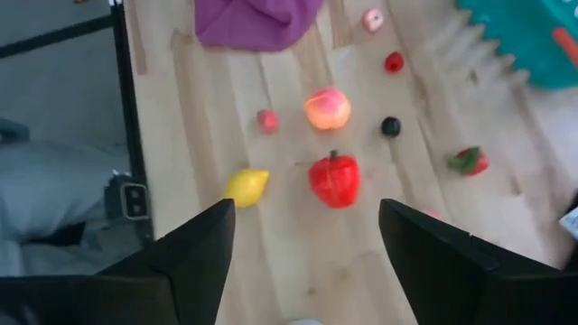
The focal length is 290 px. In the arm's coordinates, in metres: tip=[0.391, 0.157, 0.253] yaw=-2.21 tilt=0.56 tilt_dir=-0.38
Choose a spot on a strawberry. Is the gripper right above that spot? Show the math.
Strawberry: at (470, 162)
Spot straight below the gripper: (330, 214)
Gap right in the picture ≈ 0.157 m
Gap up in the picture ≈ 0.057 m
Picture right, in the arm's axes = (cos(yaw), sin(yaw)) = (cos(-2.21), sin(-2.21)) = (-0.597, -0.803)
Picture up, in the arm's axes = (-sin(yaw), cos(yaw)) = (0.803, -0.597)
Move = gap right · picture right + gap up · picture up = 0.157 · (-0.597, -0.803) + 0.057 · (0.803, -0.597) = (-0.048, -0.160) m
Target = tip + move = (0.391, 0.157) + (-0.048, -0.160) = (0.343, -0.003) m
Length of the move = √((-0.048)² + (-0.160)²) = 0.167 m
Lined up (within 0.02 m)? 0.167 ≥ 0.02, so no
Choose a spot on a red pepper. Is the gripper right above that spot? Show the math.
Red pepper: at (334, 179)
Spot straight below the gripper: (330, 214)
Gap right in the picture ≈ 0.007 m
Gap up in the picture ≈ 0.038 m
Picture right, in the arm's axes = (cos(yaw), sin(yaw)) = (cos(-2.21), sin(-2.21)) = (-0.597, -0.803)
Picture up, in the arm's axes = (-sin(yaw), cos(yaw)) = (0.803, -0.597)
Move = gap right · picture right + gap up · picture up = 0.007 · (-0.597, -0.803) + 0.038 · (0.803, -0.597) = (0.026, -0.028) m
Target = tip + move = (0.391, 0.157) + (0.026, -0.028) = (0.417, 0.129) m
Length of the move = √(0.026² + (-0.028)²) = 0.038 m
Lined up (within 0.02 m)? 0.038 ≥ 0.02, so no
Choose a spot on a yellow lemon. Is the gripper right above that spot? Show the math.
Yellow lemon: at (247, 188)
Spot straight below the gripper: (330, 214)
Gap right in the picture ≈ -0.093 m
Gap up in the picture ≈ 0.030 m
Picture right, in the arm's axes = (cos(yaw), sin(yaw)) = (cos(-2.21), sin(-2.21)) = (-0.597, -0.803)
Picture up, in the arm's axes = (-sin(yaw), cos(yaw)) = (0.803, -0.597)
Move = gap right · picture right + gap up · picture up = -0.093 · (-0.597, -0.803) + 0.030 · (0.803, -0.597) = (0.080, 0.057) m
Target = tip + move = (0.391, 0.157) + (0.080, 0.057) = (0.471, 0.214) m
Length of the move = √(0.080² + 0.057²) = 0.098 m
Lined up (within 0.02 m)? 0.098 ≥ 0.02, so no
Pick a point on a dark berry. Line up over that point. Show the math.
Dark berry: at (389, 125)
Spot straight below the gripper: (330, 214)
Gap right in the picture ≈ 0.074 m
Gap up in the picture ≈ 0.105 m
Picture right, in the arm's axes = (cos(yaw), sin(yaw)) = (cos(-2.21), sin(-2.21)) = (-0.597, -0.803)
Picture up, in the arm's axes = (-sin(yaw), cos(yaw)) = (0.803, -0.597)
Move = gap right · picture right + gap up · picture up = 0.074 · (-0.597, -0.803) + 0.105 · (0.803, -0.597) = (0.040, -0.122) m
Target = tip + move = (0.391, 0.157) + (0.040, -0.122) = (0.431, 0.035) m
Length of the move = √(0.040² + (-0.122)²) = 0.128 m
Already lined up (within 0.02 m)? 0.128 ≥ 0.02, so no
